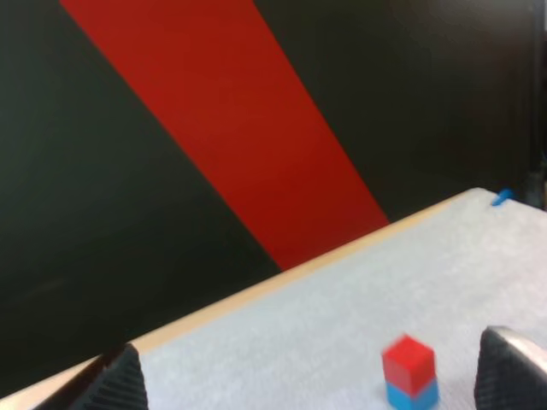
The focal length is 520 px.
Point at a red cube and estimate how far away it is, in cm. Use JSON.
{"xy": [408, 360], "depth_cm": 52.7}
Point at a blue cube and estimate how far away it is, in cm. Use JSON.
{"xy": [426, 396], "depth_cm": 54.9}
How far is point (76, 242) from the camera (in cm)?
100.1
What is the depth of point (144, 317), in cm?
112.5
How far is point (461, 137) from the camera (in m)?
1.32
